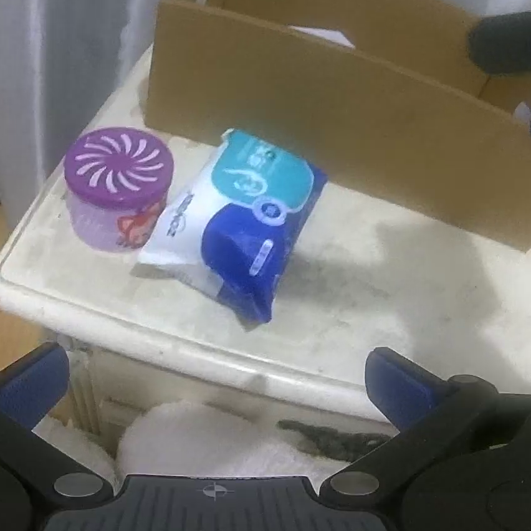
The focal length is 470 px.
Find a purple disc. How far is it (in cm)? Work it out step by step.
Position in the image: (113, 168)
Endpoints: (64, 168), (172, 168)
Size in pixels = 172 - 64 = 108 px
Physical size ≈ 6.3 cm
Depth = focal length × physical size / size in pixels = 470 × 6.3 / 108 = 27.4 cm
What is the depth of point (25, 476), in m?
0.062
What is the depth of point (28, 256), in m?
0.268
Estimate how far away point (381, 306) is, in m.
0.292
